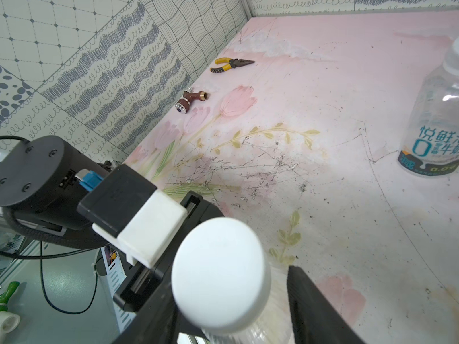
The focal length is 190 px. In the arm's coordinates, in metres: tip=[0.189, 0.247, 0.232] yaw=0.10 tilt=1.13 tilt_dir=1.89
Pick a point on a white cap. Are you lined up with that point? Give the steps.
White cap: pixel (220, 269)
Spot straight below the gripper: (235, 277)
Error right in the image ~ 0.008 m (measured parallel to the ground, though from here the point appears left of the landing spot)
Error up in the image ~ -0.001 m
Image right, in the arm's axes = (cos(yaw), sin(yaw)) = (cos(0.10), sin(0.10)) = (0.995, 0.100)
Image up, in the arm's axes = (-sin(yaw), cos(yaw)) = (-0.100, 0.995)
Move = error right * image right + error up * image up = 0.008 * (0.995, 0.100) + (-0.001) * (-0.100, 0.995) = (0.008, 0.000) m
Target = tip + move = (0.189, 0.247) + (0.008, 0.000) = (0.197, 0.247) m
Length of the move = sqrt(0.008**2 + 0.000**2) = 0.008 m
Lined up (within 0.02 m)? 0.008 < 0.02, so yes
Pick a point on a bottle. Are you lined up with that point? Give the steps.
Bottle: pixel (432, 144)
Spot straight below the gripper: (235, 277)
Error right in the image ~ 0.178 m
Error up in the image ~ 0.132 m
Image right, in the arm's axes = (cos(yaw), sin(yaw)) = (cos(0.10), sin(0.10)) = (0.995, 0.100)
Image up, in the arm's axes = (-sin(yaw), cos(yaw)) = (-0.100, 0.995)
Move = error right * image right + error up * image up = 0.178 * (0.995, 0.100) + 0.132 * (-0.100, 0.995) = (0.164, 0.149) m
Target = tip + move = (0.189, 0.247) + (0.164, 0.149) = (0.353, 0.396) m
Length of the move = sqrt(0.164**2 + 0.149**2) = 0.222 m
Lined up (within 0.02 m)? 0.222 >= 0.02, so no
